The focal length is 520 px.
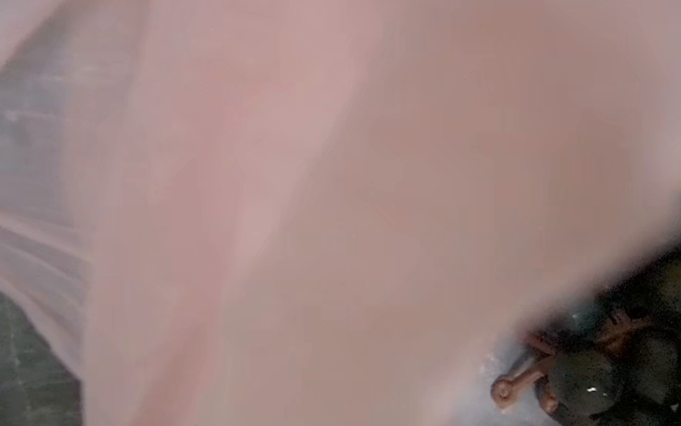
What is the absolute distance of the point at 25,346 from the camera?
10.8 cm

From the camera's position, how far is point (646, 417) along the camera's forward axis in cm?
13.7

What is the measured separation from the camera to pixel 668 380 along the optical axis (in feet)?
0.439

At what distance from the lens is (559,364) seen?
0.470ft

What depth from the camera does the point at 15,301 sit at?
0.354 feet

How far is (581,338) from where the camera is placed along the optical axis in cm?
14.6
